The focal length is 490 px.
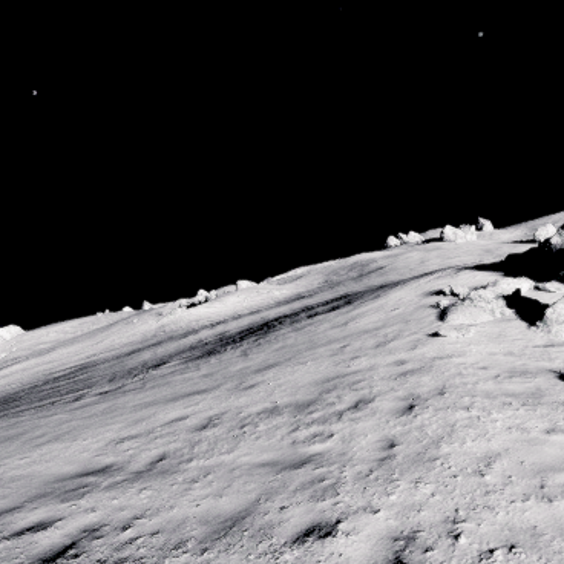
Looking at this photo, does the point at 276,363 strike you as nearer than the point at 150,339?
Yes

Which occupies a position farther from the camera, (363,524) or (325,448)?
(325,448)

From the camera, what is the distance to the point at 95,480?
342 inches

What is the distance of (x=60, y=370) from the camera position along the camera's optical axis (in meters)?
36.4

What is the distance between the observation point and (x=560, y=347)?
1236cm

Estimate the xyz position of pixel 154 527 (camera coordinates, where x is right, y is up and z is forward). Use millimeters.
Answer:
(-1696, -3195, 6712)

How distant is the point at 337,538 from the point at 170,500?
9.12ft

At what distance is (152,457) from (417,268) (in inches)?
1588

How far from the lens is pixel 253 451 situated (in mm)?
8685

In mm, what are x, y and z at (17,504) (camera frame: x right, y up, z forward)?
(-4306, -3594, 8145)

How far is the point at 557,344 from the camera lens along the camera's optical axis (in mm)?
12598

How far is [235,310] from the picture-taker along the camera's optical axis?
46551 millimetres

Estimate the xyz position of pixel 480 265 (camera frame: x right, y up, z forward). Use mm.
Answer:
(8956, 792, 22886)

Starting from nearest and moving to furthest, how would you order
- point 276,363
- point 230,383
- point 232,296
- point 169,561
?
point 169,561 < point 230,383 < point 276,363 < point 232,296

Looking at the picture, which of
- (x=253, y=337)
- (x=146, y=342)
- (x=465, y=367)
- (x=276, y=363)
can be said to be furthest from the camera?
(x=146, y=342)

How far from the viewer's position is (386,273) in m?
48.4

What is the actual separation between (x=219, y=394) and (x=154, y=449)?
9.62 feet

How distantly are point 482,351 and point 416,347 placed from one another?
5.23 ft

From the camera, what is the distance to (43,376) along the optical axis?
3530 centimetres

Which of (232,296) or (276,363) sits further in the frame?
(232,296)

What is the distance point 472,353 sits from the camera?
38.9 ft

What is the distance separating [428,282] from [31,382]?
27.1 meters

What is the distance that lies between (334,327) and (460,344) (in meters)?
5.81
